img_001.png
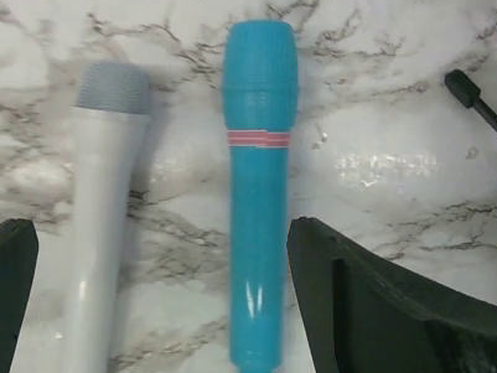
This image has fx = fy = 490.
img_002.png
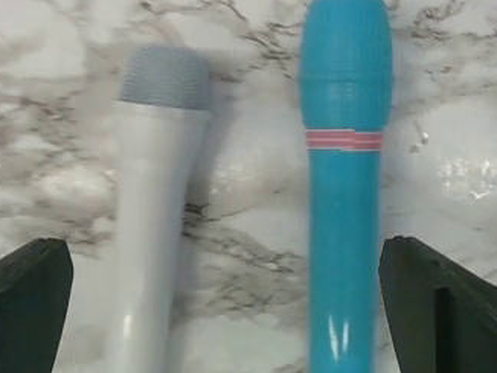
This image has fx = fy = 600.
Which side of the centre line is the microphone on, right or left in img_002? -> left
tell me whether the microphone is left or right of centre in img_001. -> left
